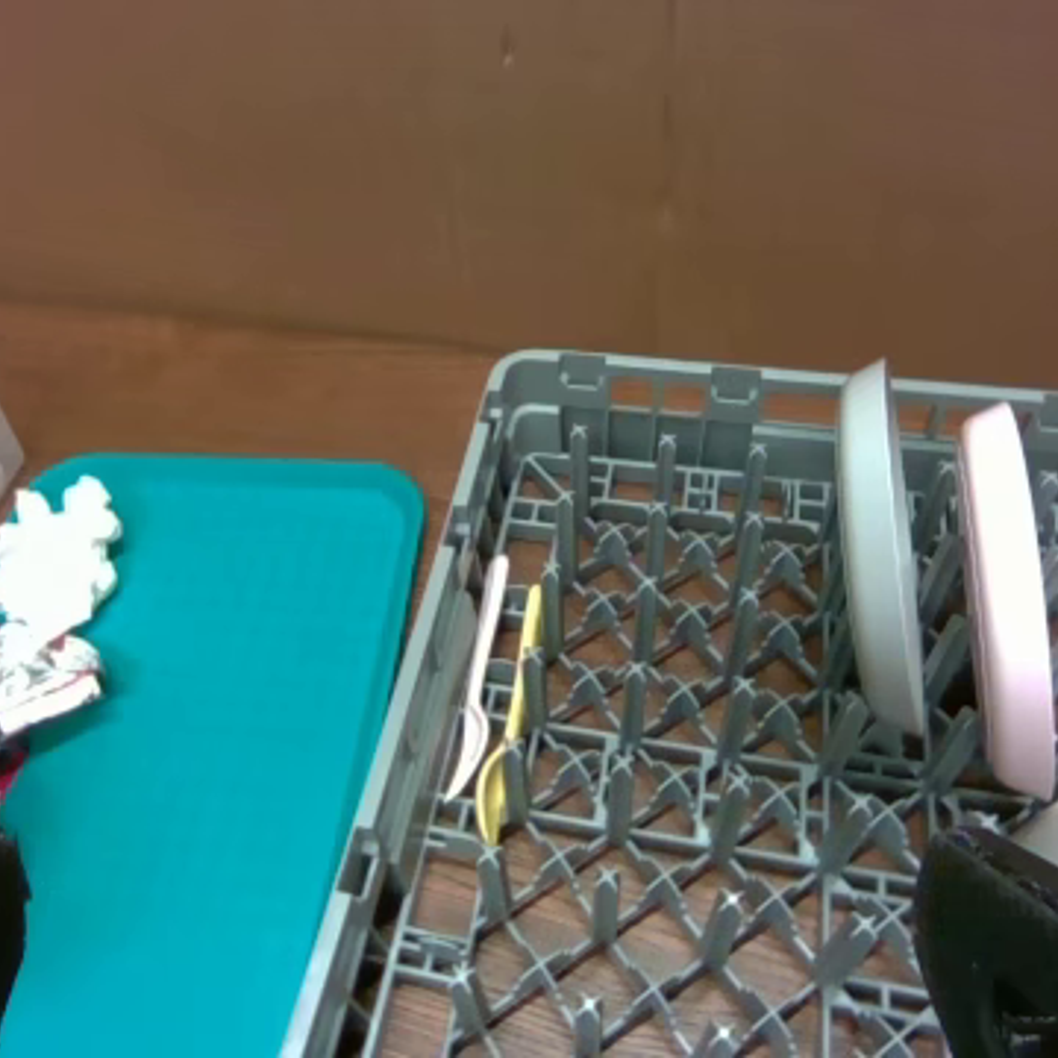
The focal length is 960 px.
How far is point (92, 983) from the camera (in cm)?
48.7
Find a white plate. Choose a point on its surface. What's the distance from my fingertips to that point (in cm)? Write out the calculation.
Where the fingertips would meet: pixel (465, 877), depth ≈ 9.5 cm
White plate: pixel (877, 542), depth ≈ 38.9 cm
Ahead = object depth − fingertip depth = 38.9 − 9.5 = 29.4 cm
Right of the fingertips ≈ 16.8 cm
Down from the fingertips ≈ -2.8 cm
Distance = √(ahead² + right² + down²) = √(29.4² + 16.8² + (-2.8)²) = 34.0 cm
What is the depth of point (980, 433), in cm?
40.8
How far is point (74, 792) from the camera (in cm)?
55.5
